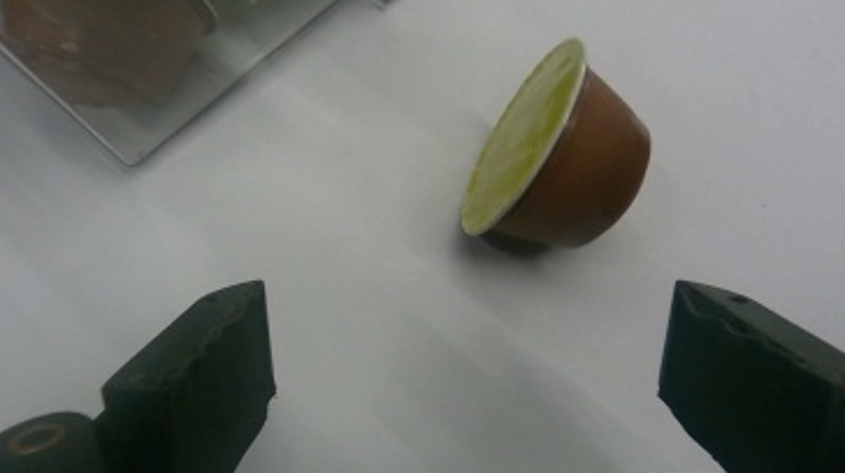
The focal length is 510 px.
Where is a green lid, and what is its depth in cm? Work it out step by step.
Pixel: (530, 126)
Opposite edges: (467, 232), (581, 41)
Size in pixels = √((581 − 467)² + (232 − 41)²) = 222 px
Real size ≈ 5.4 cm
Depth = focal length × real size / size in pixels = 510 × 5.4 / 222 = 12.4 cm
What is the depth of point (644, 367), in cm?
14.0
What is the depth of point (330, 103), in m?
0.164
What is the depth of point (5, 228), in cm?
14.3
